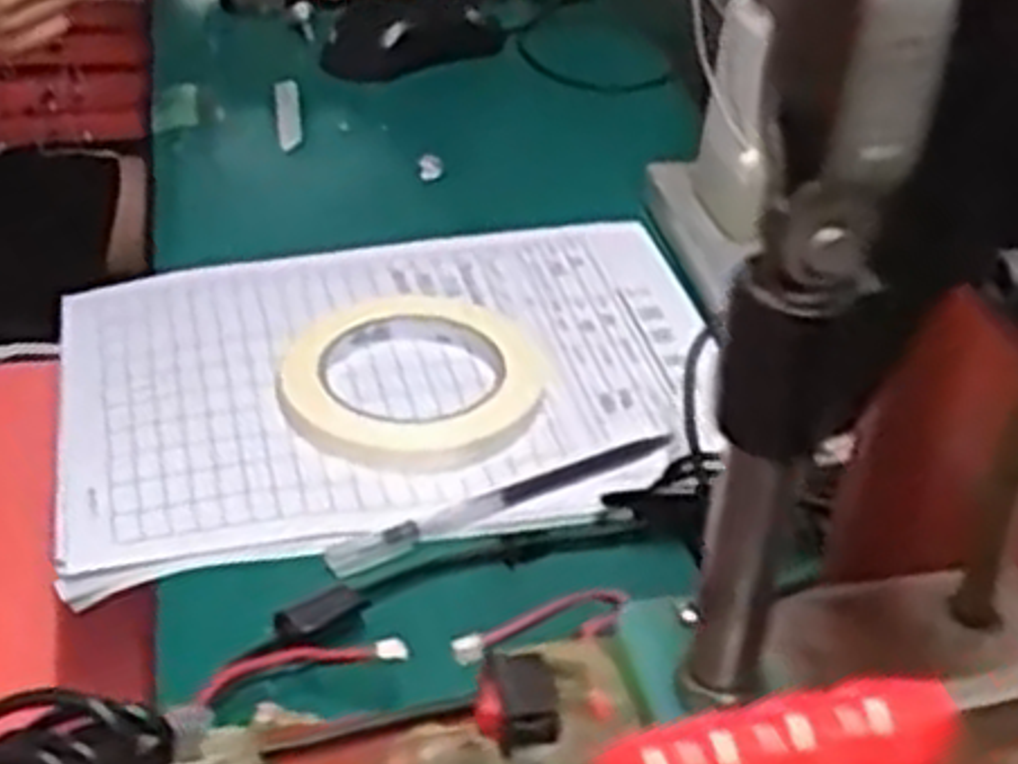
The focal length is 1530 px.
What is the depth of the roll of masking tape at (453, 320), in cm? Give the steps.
Endpoints: (275, 383), (548, 383)
Actual size ~ 11.9 cm
Size in the image = 548 - 275 = 273 px
Depth = focal length * actual size / size in the image = 1530 * 11.9 / 273 = 66.7 cm
